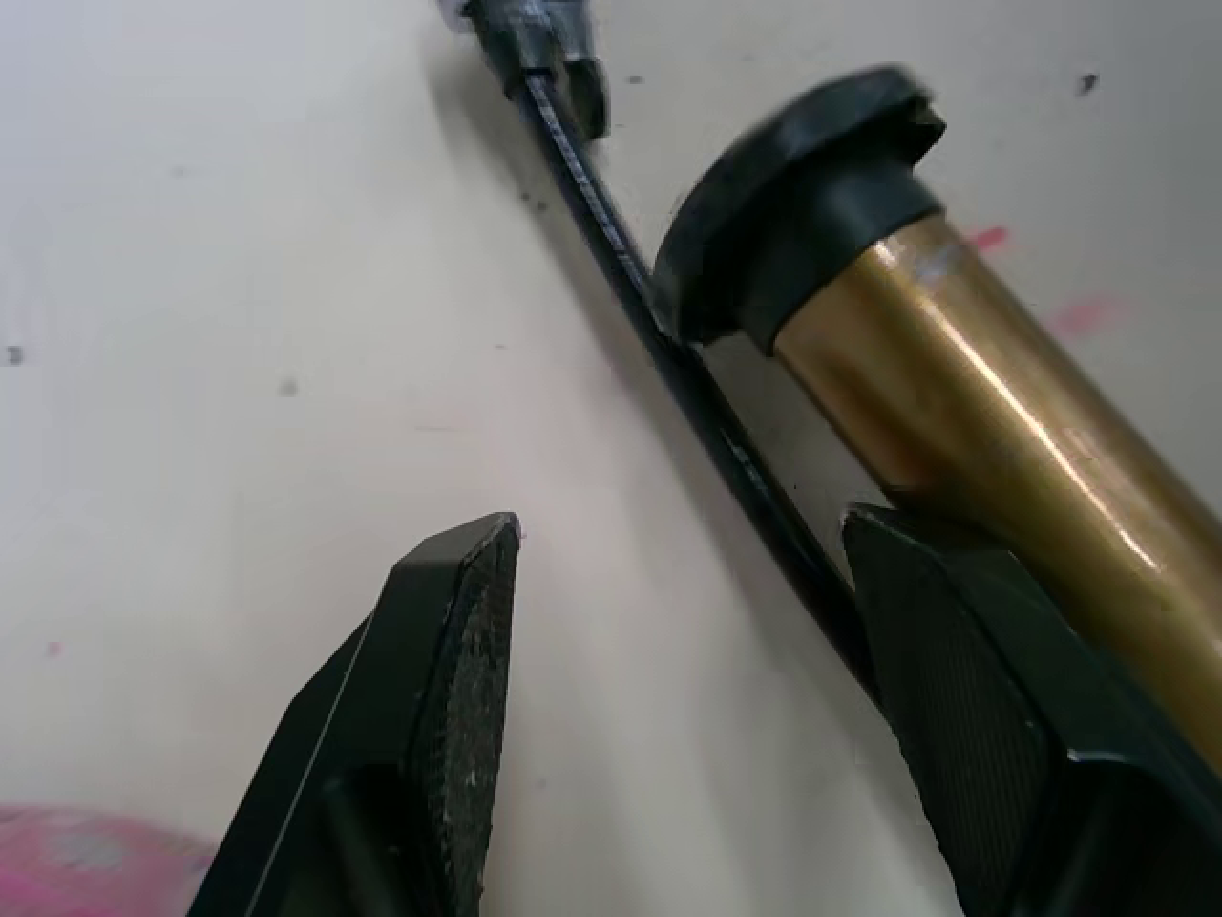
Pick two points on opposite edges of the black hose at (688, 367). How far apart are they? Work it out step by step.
True size ≈ 11.2 cm
Endpoints: (522, 81), (875, 689)
Size in pixels = √((875 - 522)² + (689 - 81)²) = 703 px
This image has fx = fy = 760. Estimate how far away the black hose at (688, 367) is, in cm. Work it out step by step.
Distance from the camera = focal length · true size / size in pixels = 760 · 11.2 / 703 = 12.1 cm
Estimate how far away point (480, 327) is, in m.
0.14
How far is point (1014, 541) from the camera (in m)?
0.09
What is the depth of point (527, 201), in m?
0.14
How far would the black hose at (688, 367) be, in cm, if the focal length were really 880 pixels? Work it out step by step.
Distance from the camera = focal length · true size / size in pixels = 880 · 11.2 / 703 = 14.0 cm
